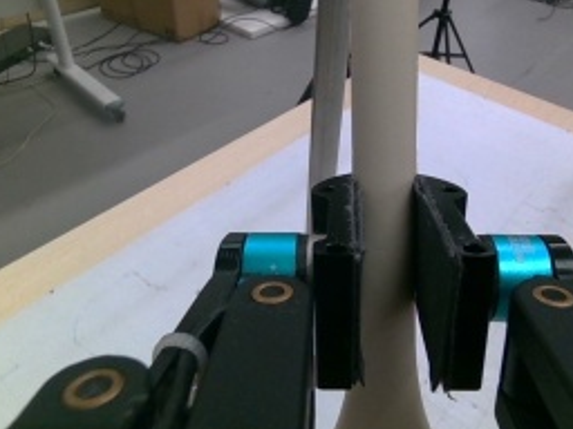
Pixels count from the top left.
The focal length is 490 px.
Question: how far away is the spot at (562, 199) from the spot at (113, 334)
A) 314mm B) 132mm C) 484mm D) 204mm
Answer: C) 484mm

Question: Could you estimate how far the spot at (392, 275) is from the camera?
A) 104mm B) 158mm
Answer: A) 104mm

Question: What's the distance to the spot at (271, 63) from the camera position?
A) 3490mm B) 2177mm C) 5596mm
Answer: B) 2177mm

